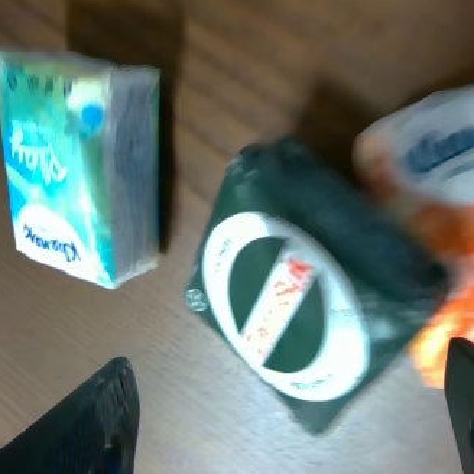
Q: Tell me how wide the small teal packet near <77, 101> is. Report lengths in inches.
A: About 2.0 inches.
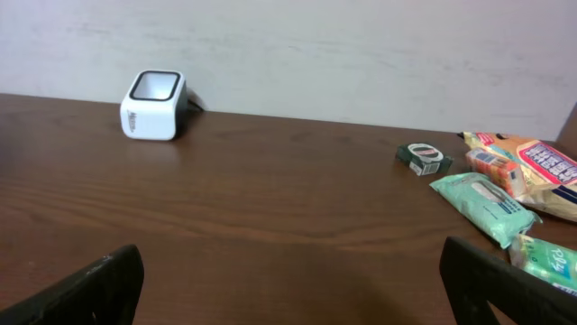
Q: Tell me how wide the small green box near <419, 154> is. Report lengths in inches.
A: About 3.1 inches.
